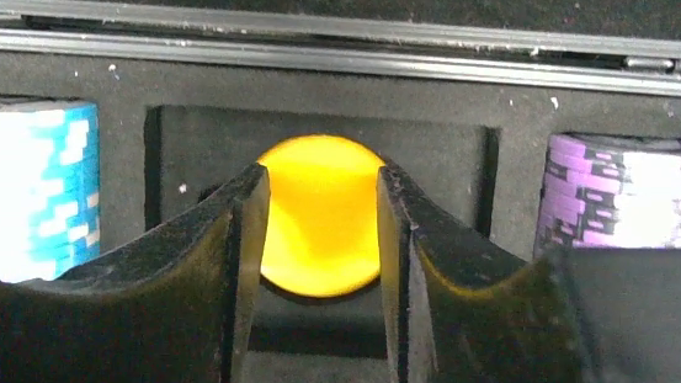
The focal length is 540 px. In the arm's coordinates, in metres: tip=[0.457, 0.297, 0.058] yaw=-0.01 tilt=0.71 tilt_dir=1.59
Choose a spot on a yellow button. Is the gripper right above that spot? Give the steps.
Yellow button: at (322, 228)
Spot straight below the gripper: (318, 176)
Offset right in the picture ≈ 0.000 m
Offset up in the picture ≈ -0.014 m
Picture right, in the arm's axes = (cos(yaw), sin(yaw)) = (cos(-0.01), sin(-0.01)) = (1.000, -0.010)
Picture up, in the arm's axes = (-sin(yaw), cos(yaw)) = (0.010, 1.000)
Move = offset right · picture right + offset up · picture up = 0.000 · (1.000, -0.010) + (-0.014) · (0.010, 1.000) = (0.000, -0.014) m
Goal = tip + move = (0.457, 0.297) + (0.000, -0.014) = (0.457, 0.283) m
Distance to move = √(0.000² + (-0.014)²) = 0.014 m
Lined up (within 0.02 m)? 0.014 < 0.02, so yes
